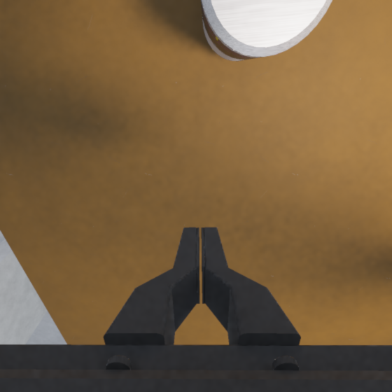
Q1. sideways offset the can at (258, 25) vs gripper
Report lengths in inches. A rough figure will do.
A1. It's 1 in right.

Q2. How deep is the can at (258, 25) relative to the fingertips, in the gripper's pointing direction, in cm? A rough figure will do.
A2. The can at (258, 25): 5 cm.

